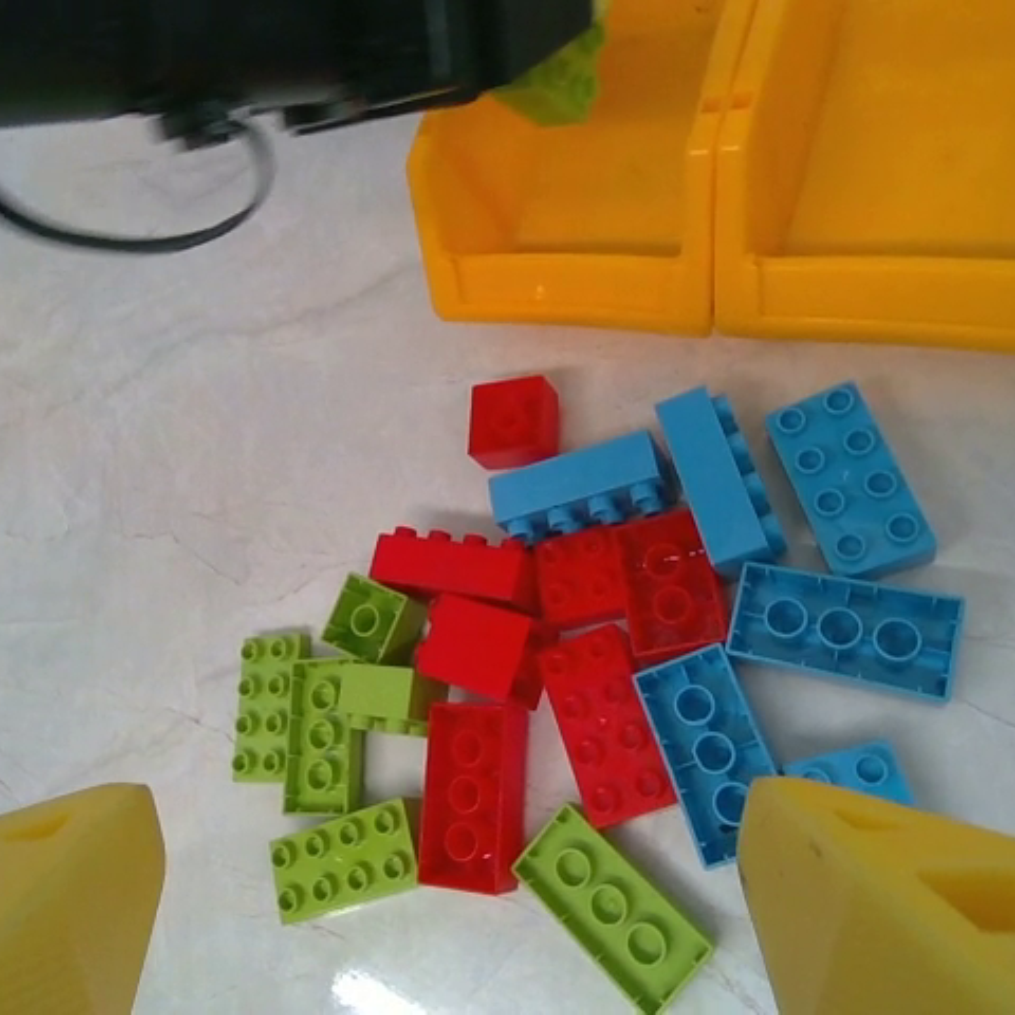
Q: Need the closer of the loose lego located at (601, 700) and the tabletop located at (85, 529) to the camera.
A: loose lego
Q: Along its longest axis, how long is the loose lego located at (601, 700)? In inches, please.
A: 2.5
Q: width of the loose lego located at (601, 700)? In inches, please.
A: 1.2
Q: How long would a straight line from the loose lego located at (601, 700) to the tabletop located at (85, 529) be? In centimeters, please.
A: 31.9
